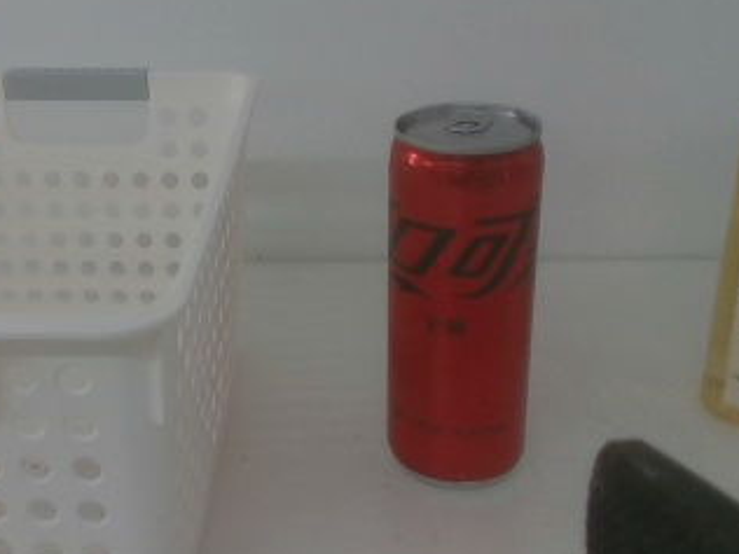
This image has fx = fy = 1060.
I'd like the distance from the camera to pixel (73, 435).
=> 278 millimeters.
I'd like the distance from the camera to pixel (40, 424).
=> 275 millimeters.
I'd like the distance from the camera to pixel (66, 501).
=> 291 millimeters.
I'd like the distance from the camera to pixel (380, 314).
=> 601 millimeters.
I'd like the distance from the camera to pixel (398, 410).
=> 433 millimeters.
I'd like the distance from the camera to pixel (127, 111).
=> 503 millimeters.
